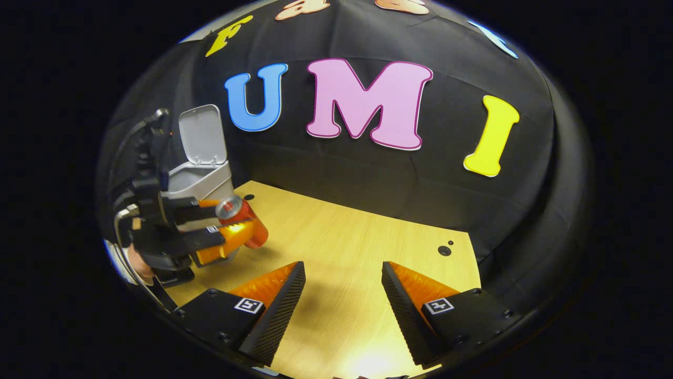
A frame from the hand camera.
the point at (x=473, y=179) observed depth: 16 inches
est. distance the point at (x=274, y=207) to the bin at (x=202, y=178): 16 inches
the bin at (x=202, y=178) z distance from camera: 11 inches
